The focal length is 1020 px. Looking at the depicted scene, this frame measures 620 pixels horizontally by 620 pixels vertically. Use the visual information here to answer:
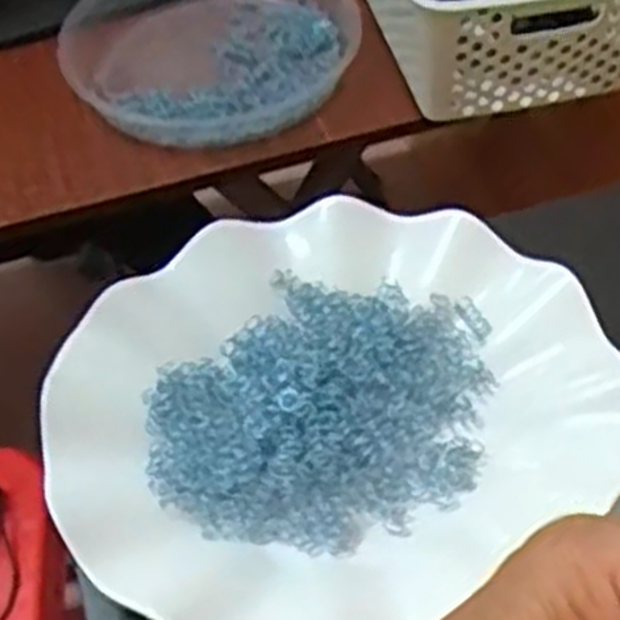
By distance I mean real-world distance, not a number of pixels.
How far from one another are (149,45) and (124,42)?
0.02m

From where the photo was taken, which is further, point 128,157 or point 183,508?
point 128,157

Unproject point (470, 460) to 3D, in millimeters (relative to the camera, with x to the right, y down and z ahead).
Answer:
(52, 48, 328)

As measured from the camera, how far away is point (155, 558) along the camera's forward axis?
0.991ft

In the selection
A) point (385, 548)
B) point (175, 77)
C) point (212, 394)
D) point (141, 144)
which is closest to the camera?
point (385, 548)

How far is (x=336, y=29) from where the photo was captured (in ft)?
2.77

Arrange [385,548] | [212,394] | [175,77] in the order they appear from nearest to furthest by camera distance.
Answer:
[385,548], [212,394], [175,77]

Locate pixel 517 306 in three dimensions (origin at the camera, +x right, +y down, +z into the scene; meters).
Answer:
(0.074, -0.001, 0.362)

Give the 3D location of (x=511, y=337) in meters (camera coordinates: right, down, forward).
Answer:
(0.071, 0.010, 0.357)

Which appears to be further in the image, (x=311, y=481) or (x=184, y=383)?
(x=184, y=383)

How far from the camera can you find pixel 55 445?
329 mm

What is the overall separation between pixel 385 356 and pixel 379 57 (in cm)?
50.0

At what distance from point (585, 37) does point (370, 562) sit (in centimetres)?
54.5

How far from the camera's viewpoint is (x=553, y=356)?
0.34 m

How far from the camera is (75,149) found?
80.4cm

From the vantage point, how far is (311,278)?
0.38 metres

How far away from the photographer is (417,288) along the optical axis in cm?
38.0

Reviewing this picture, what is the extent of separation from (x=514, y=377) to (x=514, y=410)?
0.044 feet

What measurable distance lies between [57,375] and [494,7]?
469 millimetres

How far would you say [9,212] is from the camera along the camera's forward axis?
0.77 meters

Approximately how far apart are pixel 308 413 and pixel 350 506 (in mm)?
33

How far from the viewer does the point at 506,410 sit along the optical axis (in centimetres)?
34.0

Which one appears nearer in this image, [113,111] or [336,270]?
[336,270]
